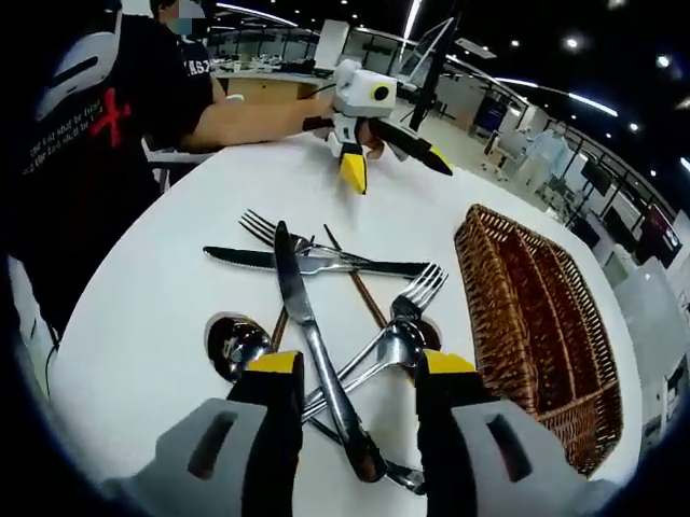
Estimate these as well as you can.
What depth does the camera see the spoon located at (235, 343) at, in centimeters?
12.7 cm
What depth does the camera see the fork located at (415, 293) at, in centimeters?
20.3 cm
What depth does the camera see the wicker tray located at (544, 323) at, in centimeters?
17.0 cm
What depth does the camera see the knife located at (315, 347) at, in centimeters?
14.3 cm
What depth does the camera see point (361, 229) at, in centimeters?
25.4 cm
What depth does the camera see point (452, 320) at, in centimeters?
19.8 cm
